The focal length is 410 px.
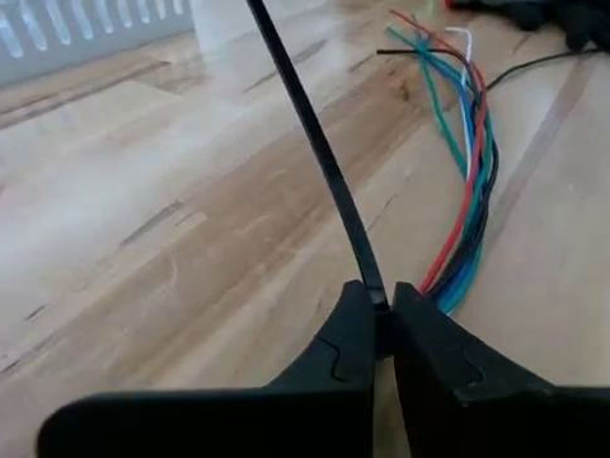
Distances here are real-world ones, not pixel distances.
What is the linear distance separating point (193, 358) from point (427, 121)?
0.449 feet

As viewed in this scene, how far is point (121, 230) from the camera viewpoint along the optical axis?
138 millimetres

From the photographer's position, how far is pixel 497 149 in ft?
0.520

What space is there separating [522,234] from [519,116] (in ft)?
0.266

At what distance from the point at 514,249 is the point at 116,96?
7.26 inches

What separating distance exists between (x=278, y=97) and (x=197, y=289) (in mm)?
116

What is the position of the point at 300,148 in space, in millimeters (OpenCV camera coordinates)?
(-1, -32, 168)

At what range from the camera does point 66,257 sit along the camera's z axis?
13.2cm

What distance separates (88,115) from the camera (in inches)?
7.46

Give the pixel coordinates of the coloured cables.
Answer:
(460, 152)

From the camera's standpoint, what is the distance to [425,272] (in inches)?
4.59

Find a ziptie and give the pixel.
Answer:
(311, 140)

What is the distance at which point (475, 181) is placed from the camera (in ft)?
0.469

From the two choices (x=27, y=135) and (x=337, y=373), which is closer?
(x=337, y=373)

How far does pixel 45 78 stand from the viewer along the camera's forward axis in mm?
227

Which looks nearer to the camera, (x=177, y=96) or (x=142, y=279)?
(x=142, y=279)

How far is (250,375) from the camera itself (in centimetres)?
9.9

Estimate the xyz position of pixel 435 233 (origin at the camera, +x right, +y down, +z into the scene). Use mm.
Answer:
(41, 1, 126)

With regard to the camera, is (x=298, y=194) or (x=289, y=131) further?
(x=289, y=131)
